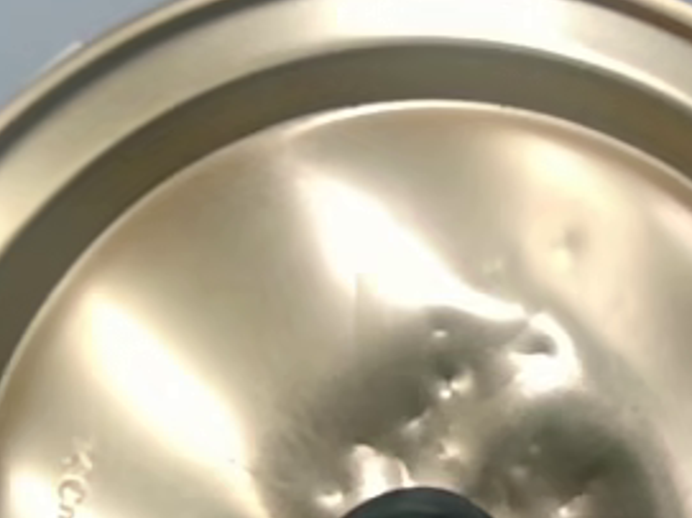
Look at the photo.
Operator: I'd like to know the distance between point [21, 243] and point [353, 350].
a: 0.051m b: 0.028m
Robot: a
Operator: Between point [481, 233] and point [468, 228], what's the distance?
Robot: 0.002m
Operator: Could you estimate how far point [159, 95] is from the camera?
a: 0.325m b: 0.688m c: 0.153m d: 1.458m
Robot: c
